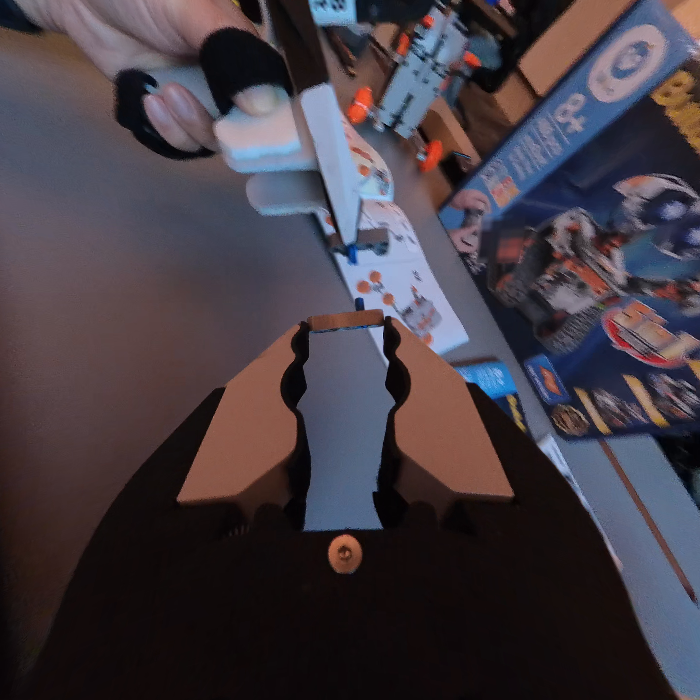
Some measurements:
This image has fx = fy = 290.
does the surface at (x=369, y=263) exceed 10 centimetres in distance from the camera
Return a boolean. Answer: true
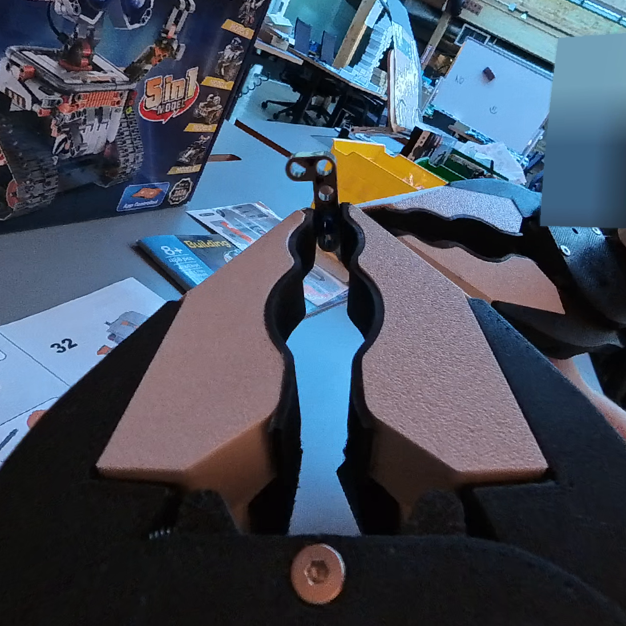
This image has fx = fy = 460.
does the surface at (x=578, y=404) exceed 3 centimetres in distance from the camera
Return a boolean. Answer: true
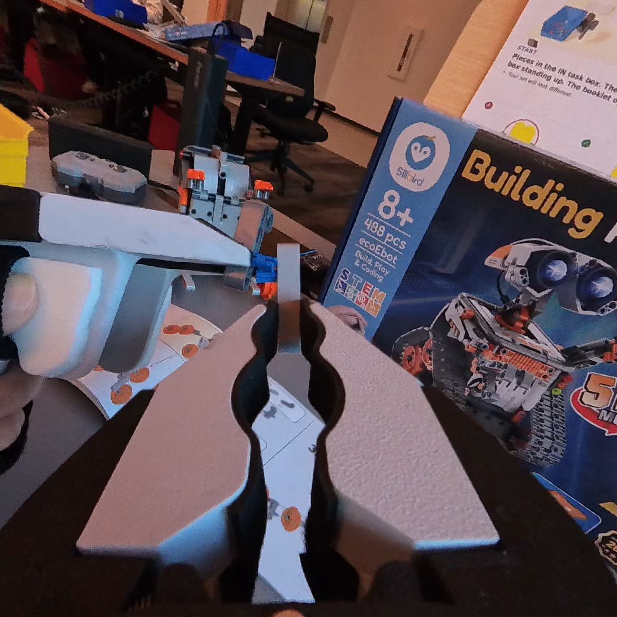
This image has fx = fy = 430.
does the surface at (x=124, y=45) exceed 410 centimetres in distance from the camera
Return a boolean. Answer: false
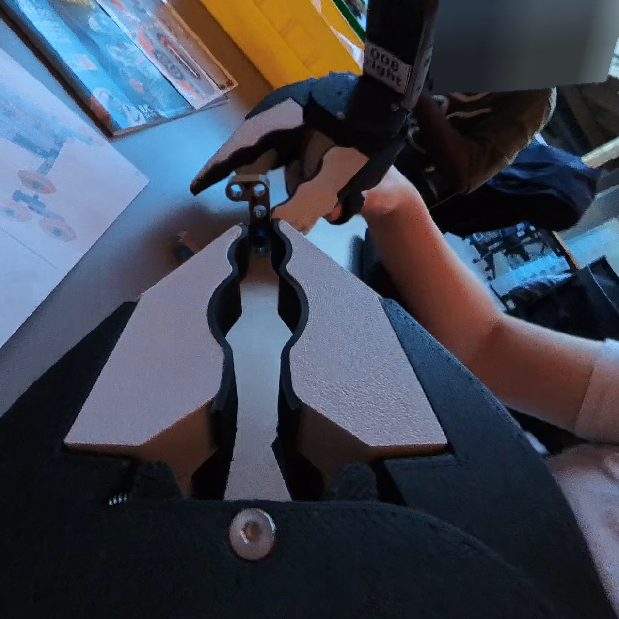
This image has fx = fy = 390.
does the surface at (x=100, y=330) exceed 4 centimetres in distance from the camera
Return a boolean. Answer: true
